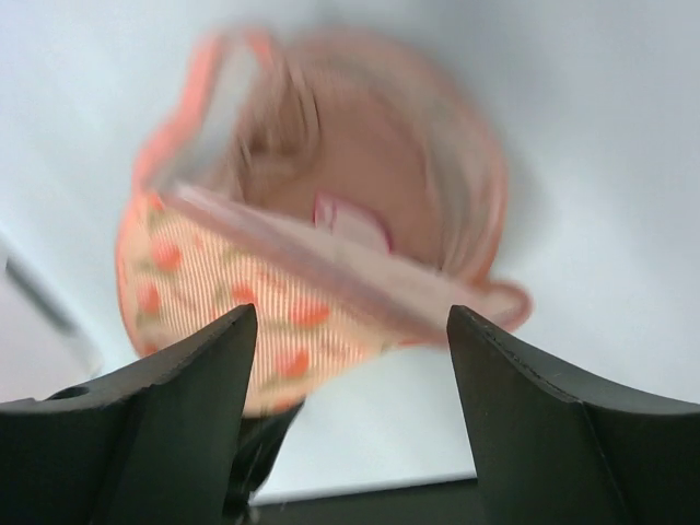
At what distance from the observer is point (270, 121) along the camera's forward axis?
0.282 metres

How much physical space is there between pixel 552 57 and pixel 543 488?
0.223 metres

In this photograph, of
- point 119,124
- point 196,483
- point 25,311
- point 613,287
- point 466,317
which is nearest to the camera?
point 196,483

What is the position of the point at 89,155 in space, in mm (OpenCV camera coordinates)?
(-234, -93, 384)

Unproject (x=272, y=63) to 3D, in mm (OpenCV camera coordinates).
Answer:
(-48, -124, 271)

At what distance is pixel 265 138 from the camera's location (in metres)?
0.287

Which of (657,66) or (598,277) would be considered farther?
(598,277)

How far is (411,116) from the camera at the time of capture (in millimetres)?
262

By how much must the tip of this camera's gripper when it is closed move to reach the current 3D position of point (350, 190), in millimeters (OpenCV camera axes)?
(2, -63, 139)

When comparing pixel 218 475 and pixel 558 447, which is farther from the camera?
pixel 218 475

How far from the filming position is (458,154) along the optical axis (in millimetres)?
261

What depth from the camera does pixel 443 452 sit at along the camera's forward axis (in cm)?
36.9

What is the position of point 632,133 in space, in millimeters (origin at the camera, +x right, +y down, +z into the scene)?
(152, -67, 224)

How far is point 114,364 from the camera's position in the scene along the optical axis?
519 mm

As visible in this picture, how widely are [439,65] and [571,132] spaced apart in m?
0.084

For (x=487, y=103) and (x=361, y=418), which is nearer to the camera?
(x=487, y=103)

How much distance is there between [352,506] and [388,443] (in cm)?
11.3

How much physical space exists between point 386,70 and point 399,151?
0.048m

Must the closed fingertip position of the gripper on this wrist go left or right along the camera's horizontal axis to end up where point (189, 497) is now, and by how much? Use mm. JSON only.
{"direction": "left", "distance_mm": 33}

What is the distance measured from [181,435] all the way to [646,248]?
0.865 ft

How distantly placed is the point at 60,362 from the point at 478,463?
1.790 ft

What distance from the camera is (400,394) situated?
36.1cm

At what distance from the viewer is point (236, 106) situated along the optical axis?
0.291m

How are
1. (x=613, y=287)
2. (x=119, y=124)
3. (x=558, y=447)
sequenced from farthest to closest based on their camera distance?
(x=119, y=124) > (x=613, y=287) > (x=558, y=447)

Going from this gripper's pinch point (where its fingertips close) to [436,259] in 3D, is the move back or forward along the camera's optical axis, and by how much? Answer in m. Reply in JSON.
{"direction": "forward", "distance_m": 0.131}

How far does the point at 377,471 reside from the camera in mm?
413

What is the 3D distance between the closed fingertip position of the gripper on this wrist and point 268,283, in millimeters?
134
